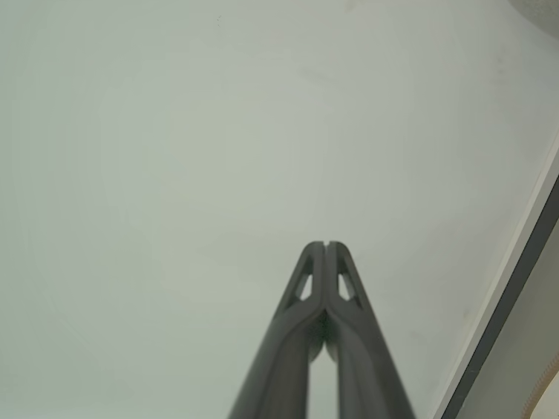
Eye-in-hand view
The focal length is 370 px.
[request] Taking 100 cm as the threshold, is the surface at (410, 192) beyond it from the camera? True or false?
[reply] False.
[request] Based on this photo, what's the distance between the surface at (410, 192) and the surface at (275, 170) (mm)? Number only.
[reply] 232
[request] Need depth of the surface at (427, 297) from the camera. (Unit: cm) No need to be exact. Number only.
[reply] 71
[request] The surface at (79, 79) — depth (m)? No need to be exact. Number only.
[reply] 0.56
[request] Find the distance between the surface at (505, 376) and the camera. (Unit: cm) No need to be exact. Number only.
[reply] 71
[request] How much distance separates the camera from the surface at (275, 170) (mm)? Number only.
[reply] 600
